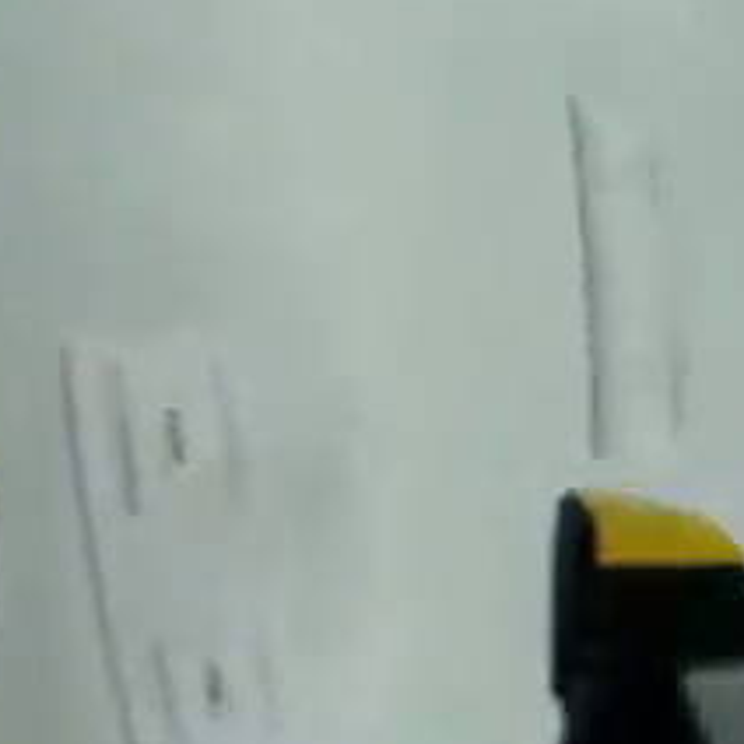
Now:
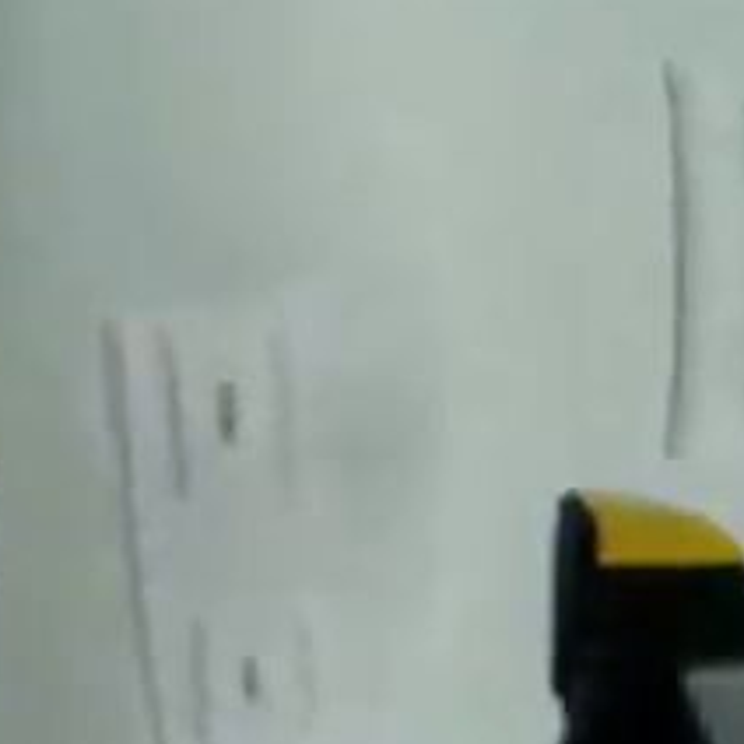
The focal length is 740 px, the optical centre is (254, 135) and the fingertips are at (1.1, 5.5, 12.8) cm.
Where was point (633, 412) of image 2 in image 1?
[556, 423]
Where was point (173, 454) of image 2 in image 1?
[126, 476]
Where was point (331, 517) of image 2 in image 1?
[277, 533]
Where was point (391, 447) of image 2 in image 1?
[329, 465]
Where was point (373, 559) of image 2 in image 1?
[317, 572]
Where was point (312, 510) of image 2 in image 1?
[259, 526]
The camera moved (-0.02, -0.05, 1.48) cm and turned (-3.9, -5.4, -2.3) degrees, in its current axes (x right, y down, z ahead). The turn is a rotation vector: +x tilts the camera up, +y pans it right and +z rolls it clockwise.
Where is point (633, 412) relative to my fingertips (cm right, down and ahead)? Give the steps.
In image 1: (556, 423)
Lens distortion: too large to triangulate
Estimated depth ≈ 15.4 cm
Right of the camera ≈ 9.2 cm
Down from the camera ≈ 6.7 cm
Offset = (right, down, depth) - fingertips = (9.2, 6.7, 15.4) - (1.1, 5.5, 12.8) = (8.1, 1.2, 2.6) cm
If I closed now, would that point be between the fingertips? no
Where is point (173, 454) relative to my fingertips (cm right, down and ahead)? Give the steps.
In image 1: (126, 476)
Lens distortion: too large to triangulate
Estimated depth ≈ 13.4 cm
Right of the camera ≈ -1.6 cm
Down from the camera ≈ 6.2 cm
Offset = (right, down, depth) - fingertips = (-1.6, 6.2, 13.4) - (1.1, 5.5, 12.8) = (-2.7, 0.7, 0.6) cm
If I closed now, would that point be between the fingertips? maybe
